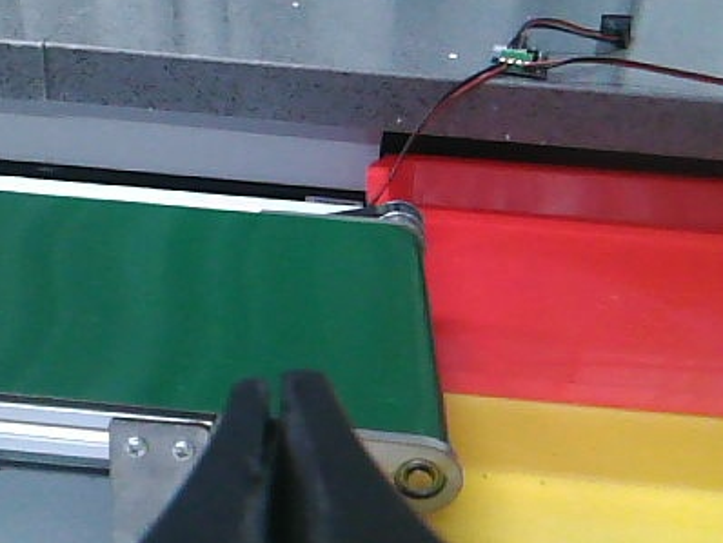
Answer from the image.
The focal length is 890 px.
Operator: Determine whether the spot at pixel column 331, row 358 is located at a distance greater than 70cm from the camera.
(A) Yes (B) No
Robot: (B)
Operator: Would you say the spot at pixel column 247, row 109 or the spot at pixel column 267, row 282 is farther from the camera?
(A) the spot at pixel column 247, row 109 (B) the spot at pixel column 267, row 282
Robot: (A)
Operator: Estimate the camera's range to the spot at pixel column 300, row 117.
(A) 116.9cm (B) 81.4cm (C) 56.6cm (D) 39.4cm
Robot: (C)
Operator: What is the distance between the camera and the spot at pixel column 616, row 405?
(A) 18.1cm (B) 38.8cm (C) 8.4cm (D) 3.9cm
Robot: (B)
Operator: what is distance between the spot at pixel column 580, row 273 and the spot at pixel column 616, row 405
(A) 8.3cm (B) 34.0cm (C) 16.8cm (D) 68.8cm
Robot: (C)
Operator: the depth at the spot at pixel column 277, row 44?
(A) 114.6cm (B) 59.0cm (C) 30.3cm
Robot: (B)
